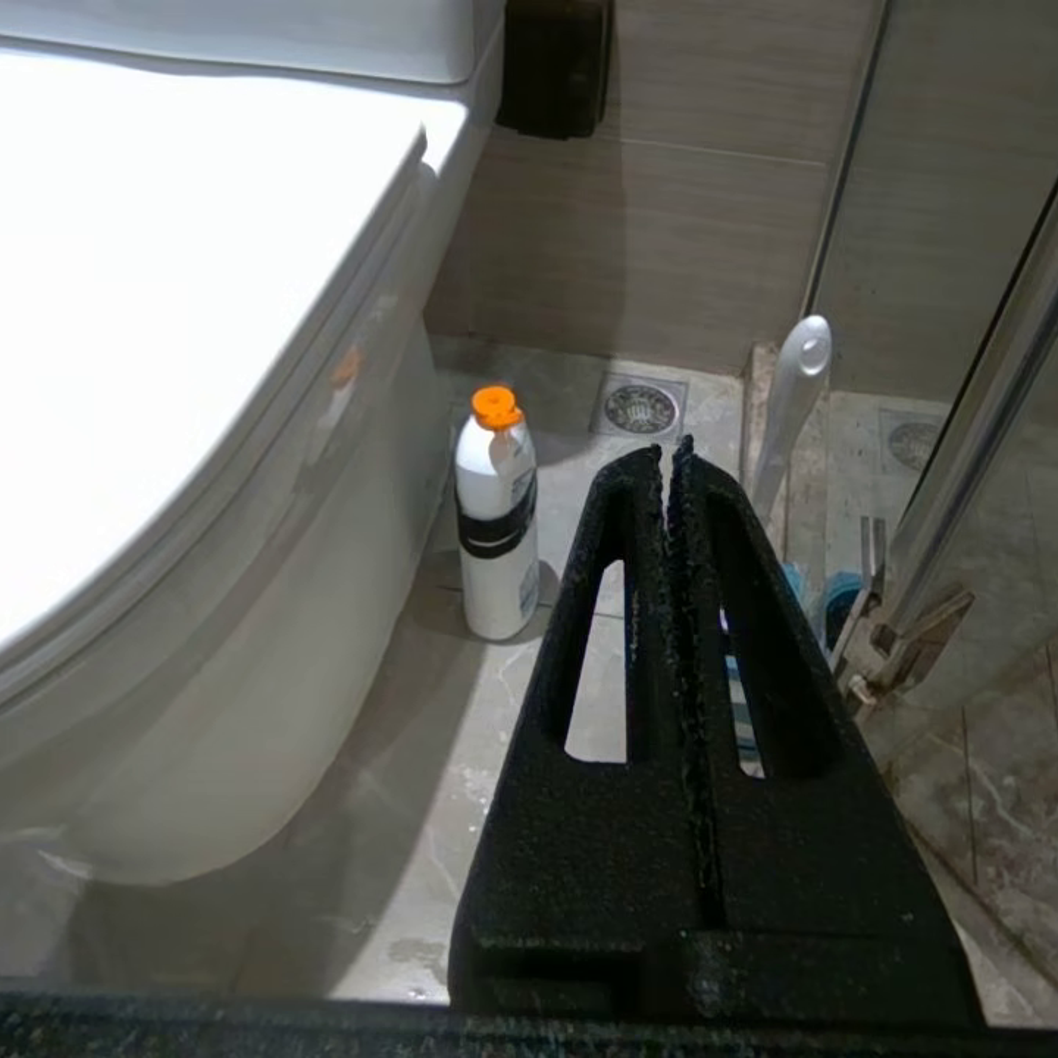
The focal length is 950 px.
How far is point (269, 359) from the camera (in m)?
0.415
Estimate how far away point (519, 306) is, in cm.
100.7
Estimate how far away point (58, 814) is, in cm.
42.9
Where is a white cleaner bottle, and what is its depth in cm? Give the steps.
Position in the image: (494, 516)
Edge pixels: (456, 515), (536, 513)
Span in the image = √((536 - 456)² + (515 - 513)²) = 80 px
Actual span ≈ 5.8 cm
Depth = focal length × actual span / span in the image = 950 × 5.8 / 80 = 68.9 cm
